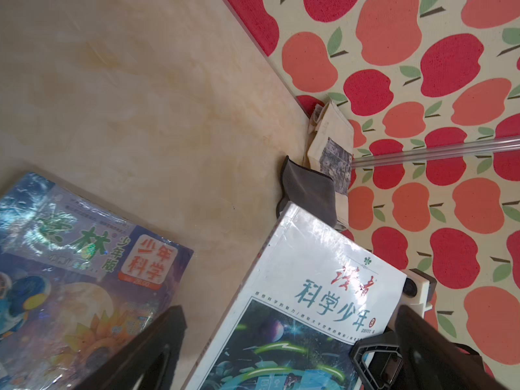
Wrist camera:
**Question:** The white magazine cover at pixel (316,298) sideways from the fingers: how far? Use millimetres. Number only. Positive means right.
**Answer:** 22

**Question:** Determine the left-right offset of the book at pixel (82,275) from the fingertips. Use millimetres. Number only. Positive means right.
**Answer:** -215

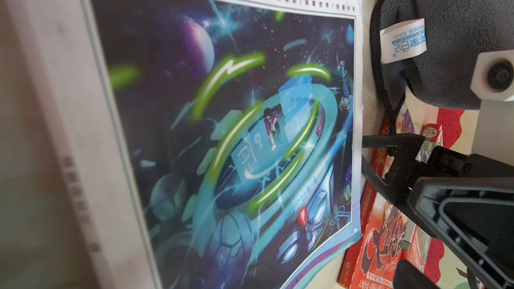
**Question:** The white label at pixel (402,37) sideways from the fingers: how far? Use millimetres. Number only. Use signs: + is right.
**Answer:** 107

**Question:** Determine the left-right offset of the white magazine cover at pixel (191,32) from the fingertips. Use millimetres. Number only. Use signs: + is right.
**Answer:** -30

